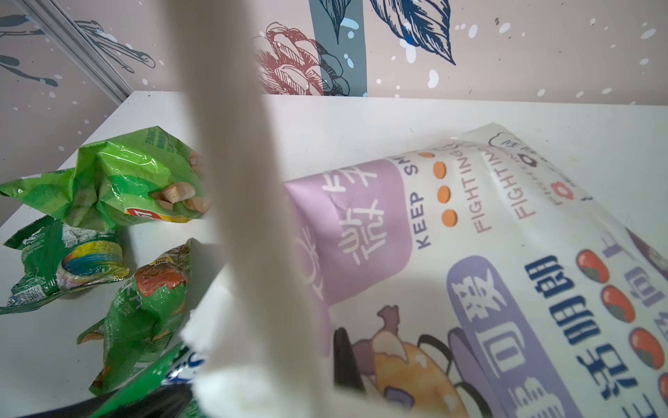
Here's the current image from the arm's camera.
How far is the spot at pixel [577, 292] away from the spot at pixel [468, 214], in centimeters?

approx 5.6 centimeters

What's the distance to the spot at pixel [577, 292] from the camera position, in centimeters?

Approximately 11.1 centimeters.

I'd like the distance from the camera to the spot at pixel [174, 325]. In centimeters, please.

Looks like 25.0 centimeters.

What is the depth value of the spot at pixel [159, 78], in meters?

I'd say 0.554 meters.

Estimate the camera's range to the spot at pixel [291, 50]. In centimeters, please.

Somewhere near 42.2 centimeters.

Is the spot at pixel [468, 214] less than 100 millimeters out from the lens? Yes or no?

No

